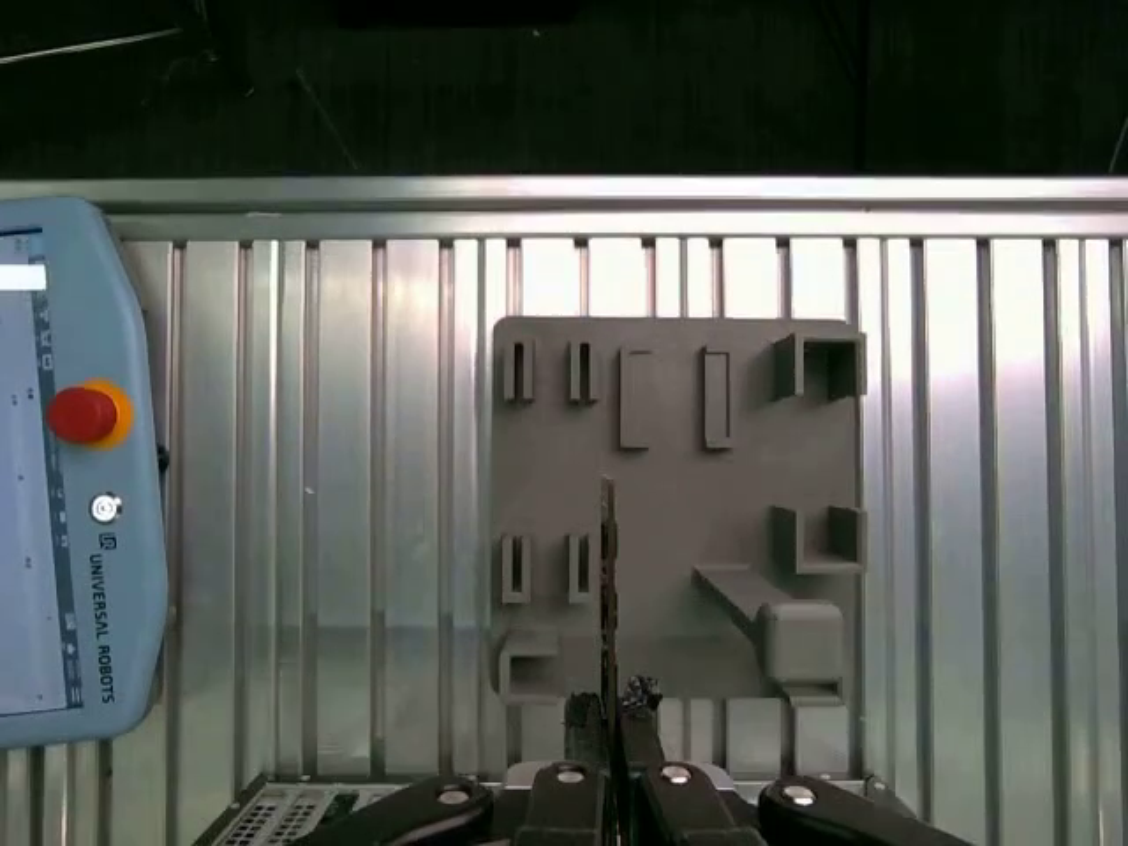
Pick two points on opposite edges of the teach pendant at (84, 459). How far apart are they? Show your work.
Actual size ~ 28.8 cm
Endpoints: (84, 201), (84, 739)
Size in the image = 739 - 201 = 538 px
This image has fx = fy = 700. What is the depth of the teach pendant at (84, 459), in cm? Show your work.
Depth = focal length * actual size / size in the image = 700 * 28.8 / 538 = 37.5 cm
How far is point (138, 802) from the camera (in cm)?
39.9
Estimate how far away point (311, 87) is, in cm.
118.9
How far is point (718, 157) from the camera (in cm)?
118.7
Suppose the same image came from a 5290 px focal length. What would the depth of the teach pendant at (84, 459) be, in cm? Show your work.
Depth = focal length * actual size / size in the image = 5290 * 28.8 / 538 = 283.2 cm
